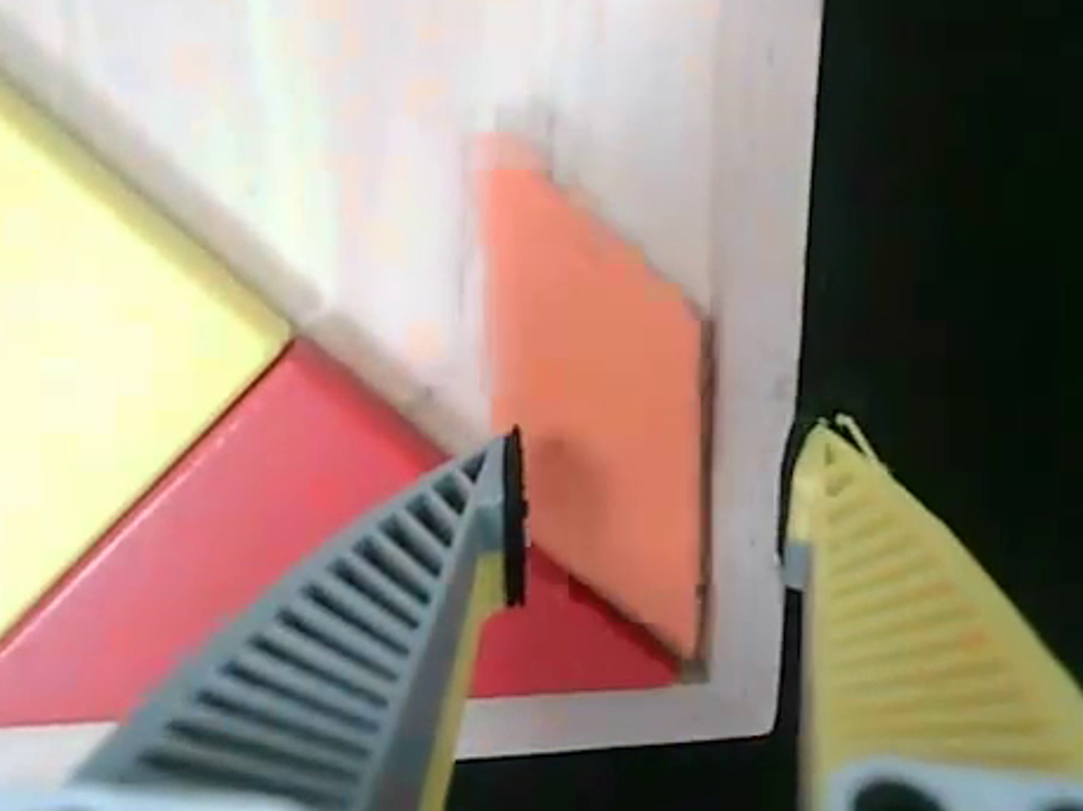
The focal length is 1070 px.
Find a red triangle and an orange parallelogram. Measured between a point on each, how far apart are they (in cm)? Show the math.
Red triangle: at (253, 555), depth ≈ 13.1 cm
Orange parallelogram: at (595, 394), depth ≈ 13.1 cm
Gap in the image plane ≈ 4.6 cm
Depth gap = 13.1 - 13.1 = 0.0 cm
Distance = √(gap in the image plane² + depth gap²) = √(4.6² + 0.0²) = 4.6 cm
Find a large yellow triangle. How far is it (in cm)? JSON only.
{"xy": [20, 321], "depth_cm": 12.2}
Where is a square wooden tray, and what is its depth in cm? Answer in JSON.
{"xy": [779, 111], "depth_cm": 12.3}
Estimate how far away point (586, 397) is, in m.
0.131
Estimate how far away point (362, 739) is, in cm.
8.2
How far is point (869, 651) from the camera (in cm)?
9.2
